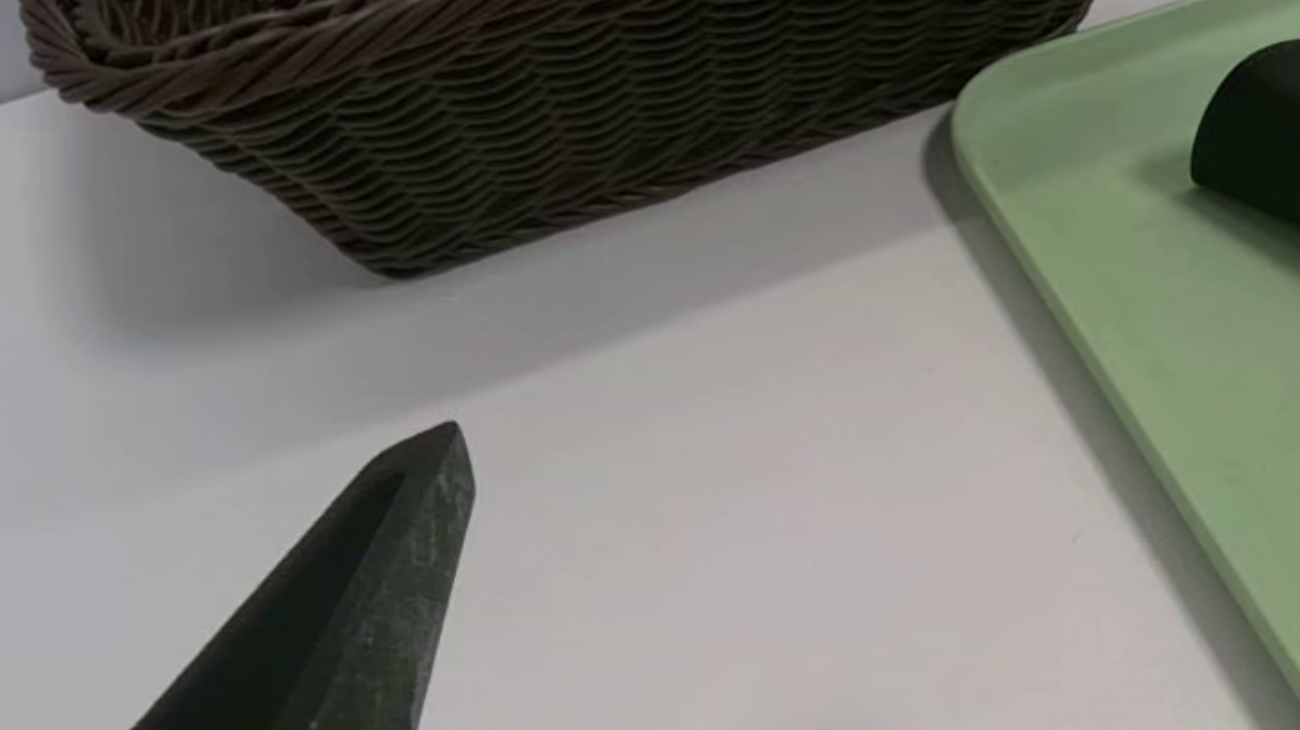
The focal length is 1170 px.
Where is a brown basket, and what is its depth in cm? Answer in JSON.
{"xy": [477, 38], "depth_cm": 25.5}
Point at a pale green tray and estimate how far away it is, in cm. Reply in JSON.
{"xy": [1266, 352], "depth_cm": 28.6}
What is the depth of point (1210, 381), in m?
0.283
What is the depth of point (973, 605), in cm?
26.0
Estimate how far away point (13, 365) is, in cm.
34.2
